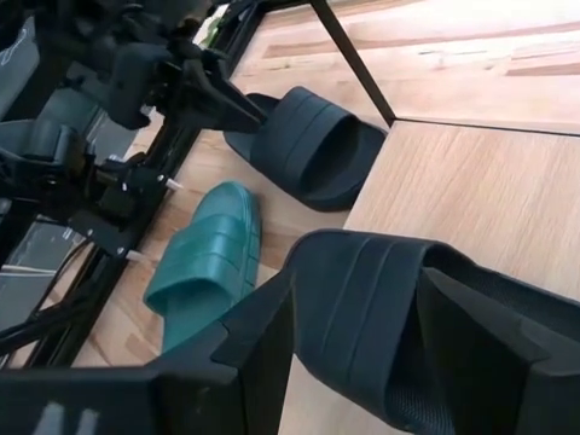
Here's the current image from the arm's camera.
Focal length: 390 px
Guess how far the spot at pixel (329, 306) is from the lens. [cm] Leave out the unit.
21.5

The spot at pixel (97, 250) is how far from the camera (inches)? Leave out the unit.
22.8

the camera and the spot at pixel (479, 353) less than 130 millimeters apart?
yes

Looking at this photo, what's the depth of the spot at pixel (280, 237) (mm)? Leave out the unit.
395

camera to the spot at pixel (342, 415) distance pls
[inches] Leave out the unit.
9.3

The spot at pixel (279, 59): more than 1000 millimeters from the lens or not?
no

